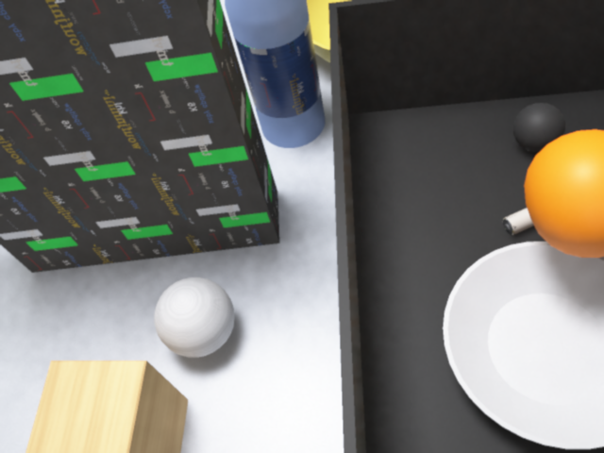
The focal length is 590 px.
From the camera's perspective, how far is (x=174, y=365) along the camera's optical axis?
438 mm

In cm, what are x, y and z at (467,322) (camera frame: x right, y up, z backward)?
(11.4, -6.6, -40.7)

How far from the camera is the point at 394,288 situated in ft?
1.453

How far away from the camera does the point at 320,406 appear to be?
40.7cm

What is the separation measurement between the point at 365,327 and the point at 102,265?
227 mm

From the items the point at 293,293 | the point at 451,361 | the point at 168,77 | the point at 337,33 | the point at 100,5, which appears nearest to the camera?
the point at 100,5

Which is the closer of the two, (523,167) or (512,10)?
(512,10)

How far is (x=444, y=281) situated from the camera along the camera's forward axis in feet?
1.444

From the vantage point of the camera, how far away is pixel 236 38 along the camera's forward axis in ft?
1.463

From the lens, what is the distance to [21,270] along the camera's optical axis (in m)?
0.504

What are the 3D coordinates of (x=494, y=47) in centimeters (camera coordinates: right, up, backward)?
(15.4, 14.4, -47.6)

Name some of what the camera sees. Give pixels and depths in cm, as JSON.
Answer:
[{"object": "ball", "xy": [538, 126], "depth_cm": 46.1}, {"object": "plate", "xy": [532, 343], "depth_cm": 40.3}]

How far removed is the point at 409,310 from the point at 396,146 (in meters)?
0.154

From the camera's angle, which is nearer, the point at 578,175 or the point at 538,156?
the point at 578,175

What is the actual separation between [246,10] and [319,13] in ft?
0.652

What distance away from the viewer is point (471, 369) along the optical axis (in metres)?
0.387

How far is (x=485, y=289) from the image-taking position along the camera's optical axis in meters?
0.418

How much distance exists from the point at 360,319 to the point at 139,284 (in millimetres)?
183
